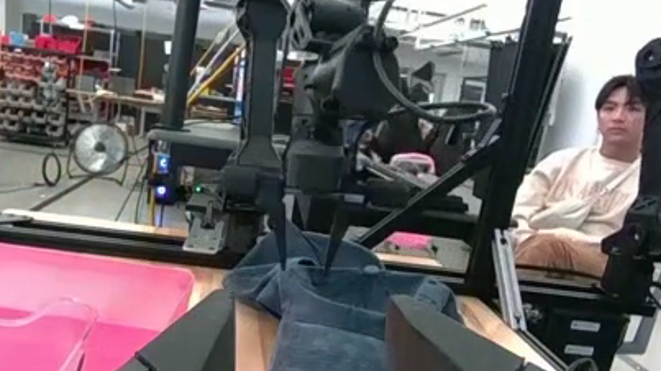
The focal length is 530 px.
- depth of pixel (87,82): 4.16 m
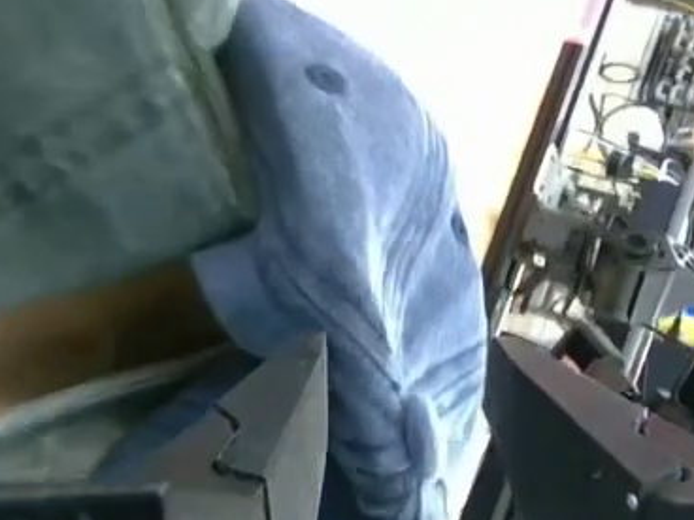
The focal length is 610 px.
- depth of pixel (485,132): 0.50 m
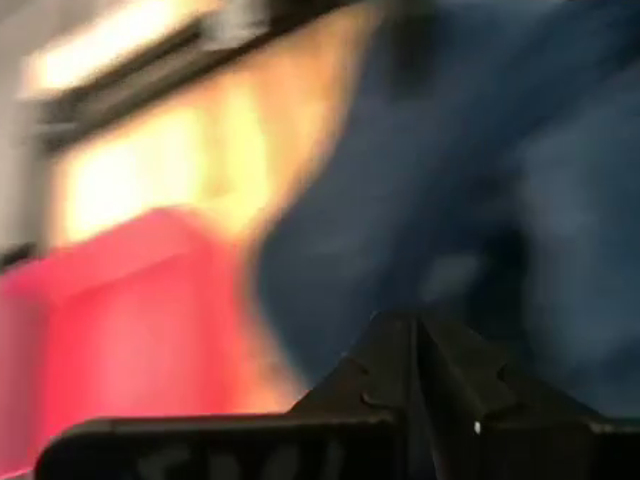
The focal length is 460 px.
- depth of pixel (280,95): 0.47 m
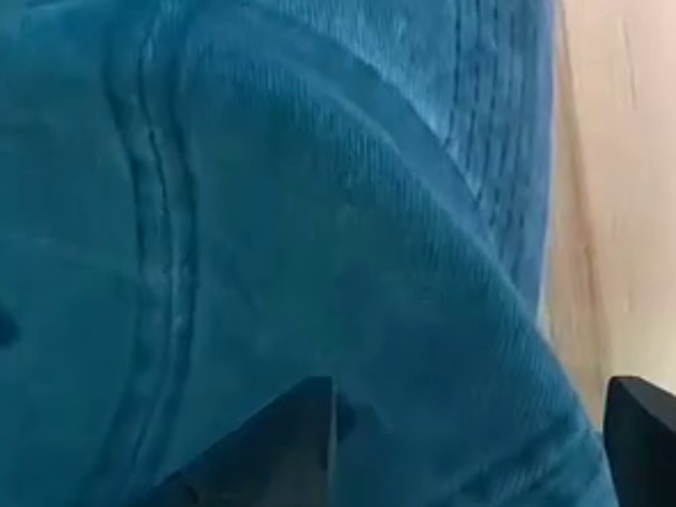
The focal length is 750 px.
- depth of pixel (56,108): 0.12 m
